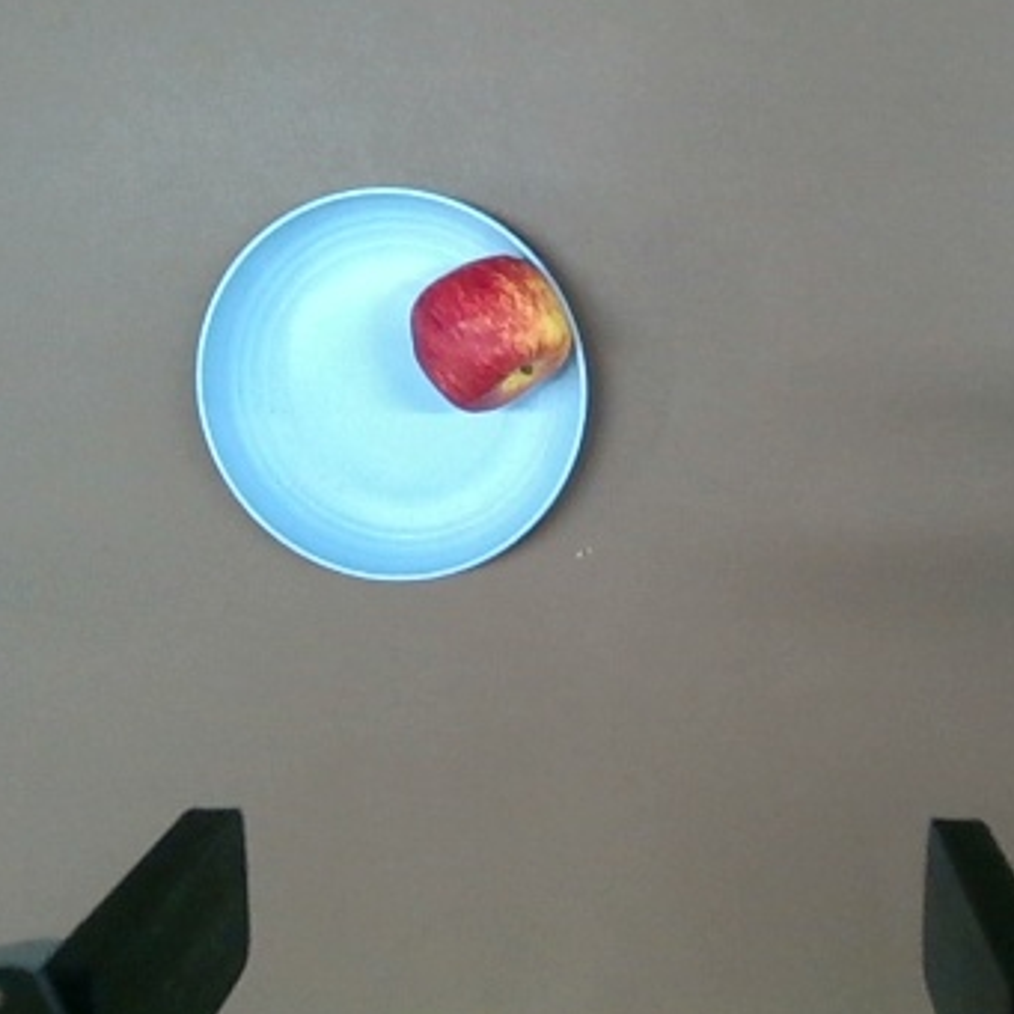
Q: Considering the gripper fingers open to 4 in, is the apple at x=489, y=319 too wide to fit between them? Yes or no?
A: No
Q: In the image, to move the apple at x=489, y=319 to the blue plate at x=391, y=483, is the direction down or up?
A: Down
